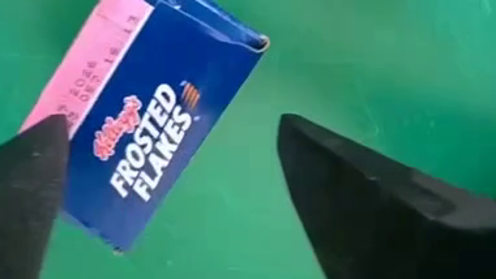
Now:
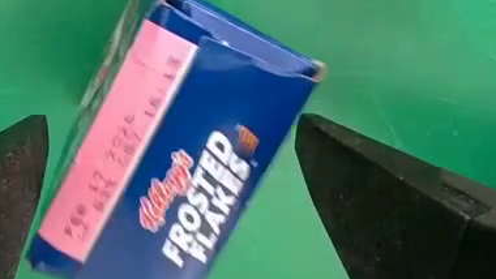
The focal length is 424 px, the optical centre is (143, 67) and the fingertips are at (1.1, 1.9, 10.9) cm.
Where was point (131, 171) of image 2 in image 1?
[90, 107]
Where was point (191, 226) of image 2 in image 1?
[136, 163]
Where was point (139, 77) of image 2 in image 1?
[102, 29]
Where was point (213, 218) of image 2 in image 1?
[156, 160]
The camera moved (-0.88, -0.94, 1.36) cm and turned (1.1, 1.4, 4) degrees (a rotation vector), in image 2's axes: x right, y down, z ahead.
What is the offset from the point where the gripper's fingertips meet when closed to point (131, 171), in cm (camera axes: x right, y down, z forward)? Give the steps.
In image 1: (90, 107)
Lens distortion: small
Corrected for the turn = (90, 107) rotated by (-1.1, -1.4, -4) degrees = (83, 119)
Parallax in y = 119 - 171 = -52 px
Pixels from centre = 119 - 67 = 52 px
Depth = (focal length * move down - pixels from centre * move ahead) / parallax = (424 * (-0.94) - 52 * 1.36) / (-52) = (-398.56 - 70.72) / (-52) = -469.28 / (-52) = 9.0 cm
Right of the camera = (x - centre x) * depth / focal length = (131 - 143) * 9.0 / 424 = -0.3 cm
Down from the camera = (y - centre y) * depth / focal length = (171 - 67) * 9.0 / 424 = 2.2 cm
From the fingertips = (right, down, depth) - fingertips = (-0.3, 2.2, 9.0) - (1.1, 1.9, 10.9) = (-1.4, 0.3, -1.9) cm
If I closed now, would that point be between the fingertips? yes
